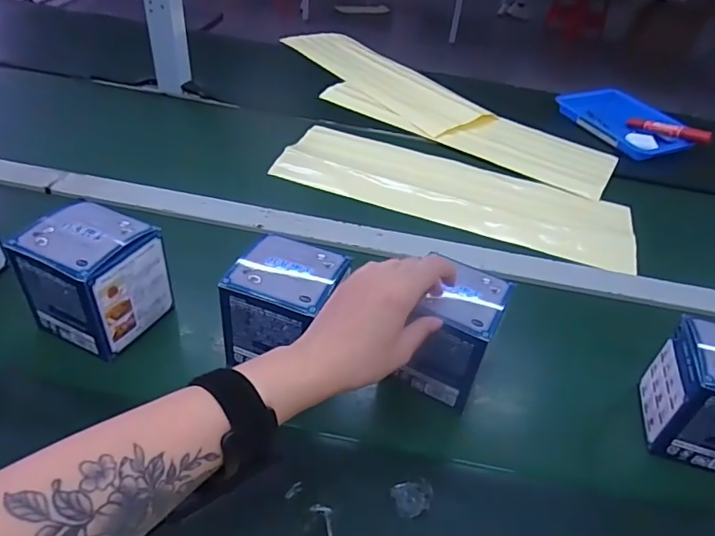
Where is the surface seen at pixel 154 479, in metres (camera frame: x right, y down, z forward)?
(-0.093, 0.097, 0.240)

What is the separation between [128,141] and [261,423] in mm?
765

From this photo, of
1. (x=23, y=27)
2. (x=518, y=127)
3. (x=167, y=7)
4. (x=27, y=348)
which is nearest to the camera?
(x=27, y=348)

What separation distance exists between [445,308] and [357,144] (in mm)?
452

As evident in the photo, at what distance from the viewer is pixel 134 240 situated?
16.59 inches

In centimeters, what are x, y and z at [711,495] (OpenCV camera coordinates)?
(30.2, 19.4, 41.7)

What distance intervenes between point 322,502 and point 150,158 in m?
0.732

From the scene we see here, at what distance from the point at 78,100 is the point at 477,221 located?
710 mm

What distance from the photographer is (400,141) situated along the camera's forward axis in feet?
2.625

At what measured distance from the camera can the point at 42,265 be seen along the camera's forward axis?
403mm

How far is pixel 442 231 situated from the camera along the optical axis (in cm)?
63.7

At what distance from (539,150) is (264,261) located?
1.923ft

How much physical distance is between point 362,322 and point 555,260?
0.374 metres

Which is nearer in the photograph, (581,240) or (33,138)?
(581,240)

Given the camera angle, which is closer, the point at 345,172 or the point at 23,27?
the point at 345,172

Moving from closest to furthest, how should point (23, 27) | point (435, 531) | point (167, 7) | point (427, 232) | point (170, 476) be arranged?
point (170, 476)
point (435, 531)
point (427, 232)
point (167, 7)
point (23, 27)

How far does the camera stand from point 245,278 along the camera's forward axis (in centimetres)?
40.0

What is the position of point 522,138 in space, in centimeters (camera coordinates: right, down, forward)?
(27.9, -22.0, 84.3)

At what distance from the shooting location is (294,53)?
40.65 inches

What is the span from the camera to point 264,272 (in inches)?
15.99

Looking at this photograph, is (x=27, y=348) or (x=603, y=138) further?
(x=603, y=138)

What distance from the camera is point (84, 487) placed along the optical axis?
0.723 feet

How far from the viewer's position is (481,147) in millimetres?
828
